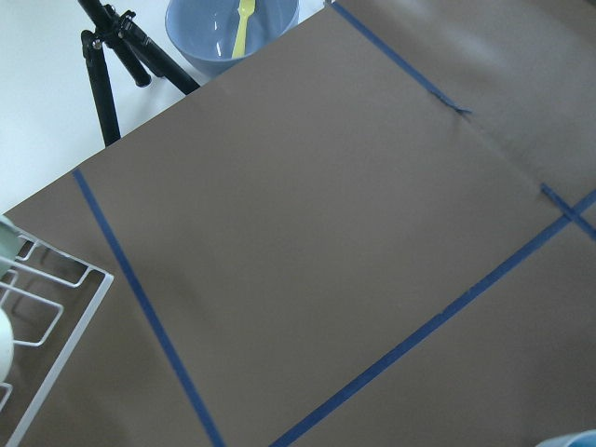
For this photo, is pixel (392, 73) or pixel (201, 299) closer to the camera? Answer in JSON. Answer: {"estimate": "pixel (201, 299)"}
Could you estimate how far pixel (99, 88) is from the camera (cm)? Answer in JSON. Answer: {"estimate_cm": 54.2}
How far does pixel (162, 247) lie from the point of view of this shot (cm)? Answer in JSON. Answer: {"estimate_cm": 47.7}
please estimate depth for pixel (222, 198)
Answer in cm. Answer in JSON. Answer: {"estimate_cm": 49.1}
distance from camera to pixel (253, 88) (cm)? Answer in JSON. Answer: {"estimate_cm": 54.6}
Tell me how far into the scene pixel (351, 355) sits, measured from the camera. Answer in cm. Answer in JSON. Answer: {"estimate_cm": 40.9}
